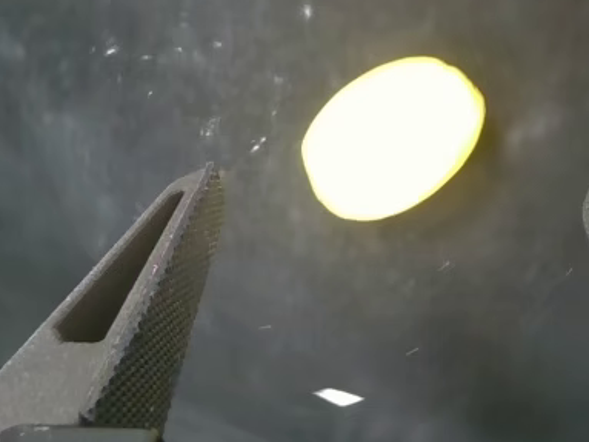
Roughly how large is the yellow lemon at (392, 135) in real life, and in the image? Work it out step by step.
Real size ≈ 8.0 cm
Edges: (324, 204), (458, 70)
Apparent size = √((458 - 324)² + (204 - 70)²) = 190 px
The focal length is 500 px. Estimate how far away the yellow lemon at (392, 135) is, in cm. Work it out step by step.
Depth = focal length × real size / apparent size = 500 × 8.0 / 190 = 21.1 cm
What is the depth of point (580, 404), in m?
0.26
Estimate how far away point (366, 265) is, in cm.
26.8
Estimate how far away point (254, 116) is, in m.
0.27
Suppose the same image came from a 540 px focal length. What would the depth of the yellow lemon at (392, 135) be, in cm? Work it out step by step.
Depth = focal length × real size / apparent size = 540 × 8.0 / 190 = 22.7 cm
